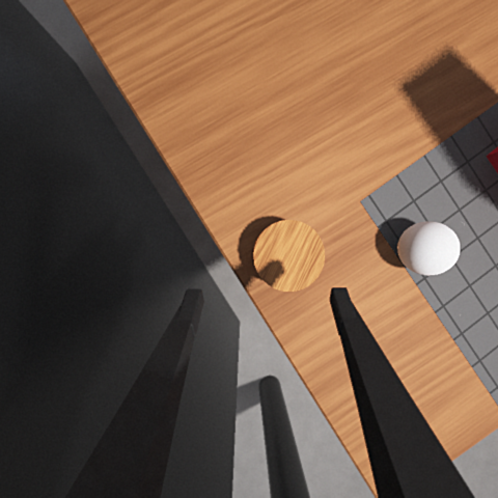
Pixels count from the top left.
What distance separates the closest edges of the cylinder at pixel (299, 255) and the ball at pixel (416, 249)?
~0.059m.

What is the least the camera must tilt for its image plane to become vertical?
~89 deg.

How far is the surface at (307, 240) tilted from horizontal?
~0 deg.

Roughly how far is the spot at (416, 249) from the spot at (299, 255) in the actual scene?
~0.081m.

